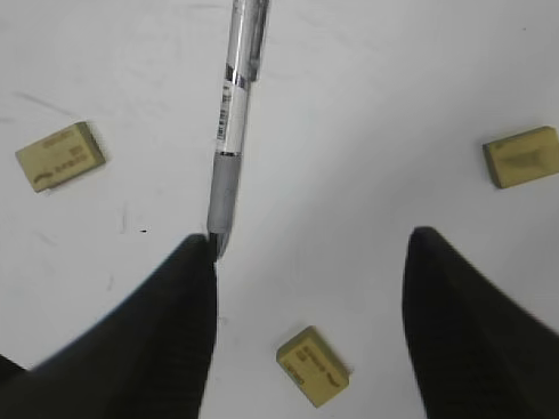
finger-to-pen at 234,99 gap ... 15.6 cm
